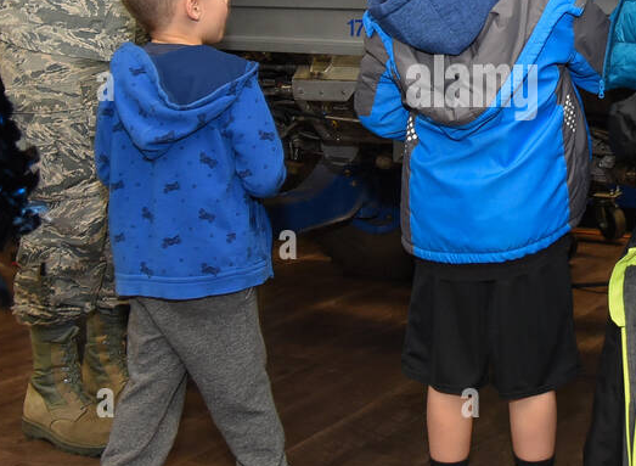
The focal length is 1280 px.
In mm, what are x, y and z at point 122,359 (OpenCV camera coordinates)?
(-591, 382, 4065)

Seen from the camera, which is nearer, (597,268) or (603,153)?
(603,153)

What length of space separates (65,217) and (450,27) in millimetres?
1467

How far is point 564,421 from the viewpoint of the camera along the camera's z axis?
390cm

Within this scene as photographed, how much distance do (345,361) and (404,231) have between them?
162 centimetres

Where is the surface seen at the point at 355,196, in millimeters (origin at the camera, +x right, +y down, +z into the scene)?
(154, -149, 5236)

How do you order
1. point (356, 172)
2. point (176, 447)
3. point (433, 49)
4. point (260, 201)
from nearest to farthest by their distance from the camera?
point (433, 49)
point (260, 201)
point (176, 447)
point (356, 172)

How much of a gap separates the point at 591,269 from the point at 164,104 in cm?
343

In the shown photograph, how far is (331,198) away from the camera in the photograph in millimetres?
5174

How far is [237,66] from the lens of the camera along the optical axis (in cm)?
300

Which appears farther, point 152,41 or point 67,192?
point 67,192

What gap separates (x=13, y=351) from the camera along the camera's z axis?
4.84 metres

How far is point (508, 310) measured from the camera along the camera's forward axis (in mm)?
2818

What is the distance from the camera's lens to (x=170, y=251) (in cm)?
299

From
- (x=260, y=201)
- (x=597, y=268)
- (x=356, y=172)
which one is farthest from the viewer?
(x=597, y=268)

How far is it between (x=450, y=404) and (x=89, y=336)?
1.52 m

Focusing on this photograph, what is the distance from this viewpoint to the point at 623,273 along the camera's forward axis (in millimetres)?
2552

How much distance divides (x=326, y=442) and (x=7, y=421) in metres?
1.00

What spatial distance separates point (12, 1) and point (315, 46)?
34.2 inches

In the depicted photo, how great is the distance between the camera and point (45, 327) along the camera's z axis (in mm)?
3873

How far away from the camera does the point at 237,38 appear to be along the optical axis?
404 centimetres

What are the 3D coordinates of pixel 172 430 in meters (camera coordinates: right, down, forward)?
(-0.34, 0.46, 3.13)

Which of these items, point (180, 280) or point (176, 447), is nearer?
point (180, 280)
